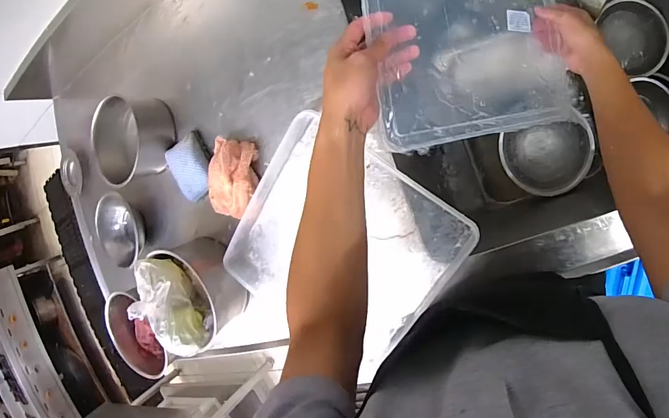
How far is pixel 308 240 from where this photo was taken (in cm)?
42.2

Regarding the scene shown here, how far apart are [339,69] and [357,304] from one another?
24.1 centimetres

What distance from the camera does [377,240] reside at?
23.49 inches

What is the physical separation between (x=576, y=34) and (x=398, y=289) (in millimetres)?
428

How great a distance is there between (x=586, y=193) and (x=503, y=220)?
0.164 meters

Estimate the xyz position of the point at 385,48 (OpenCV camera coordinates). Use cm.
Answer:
(5.2, -18.1, 44.5)

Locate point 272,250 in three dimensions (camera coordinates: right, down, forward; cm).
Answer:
(-10.5, 6.7, 68.7)

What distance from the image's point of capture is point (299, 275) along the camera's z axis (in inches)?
16.47

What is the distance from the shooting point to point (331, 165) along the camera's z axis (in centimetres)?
41.9

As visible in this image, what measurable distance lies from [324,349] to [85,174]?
2.653 ft

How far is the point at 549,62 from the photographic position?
1.678 feet

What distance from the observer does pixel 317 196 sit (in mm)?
423

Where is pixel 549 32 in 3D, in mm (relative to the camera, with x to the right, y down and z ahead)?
(297, -255, 499)

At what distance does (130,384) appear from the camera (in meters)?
2.244

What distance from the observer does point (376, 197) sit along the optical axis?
23.25 inches

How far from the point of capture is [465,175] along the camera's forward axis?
2.556ft
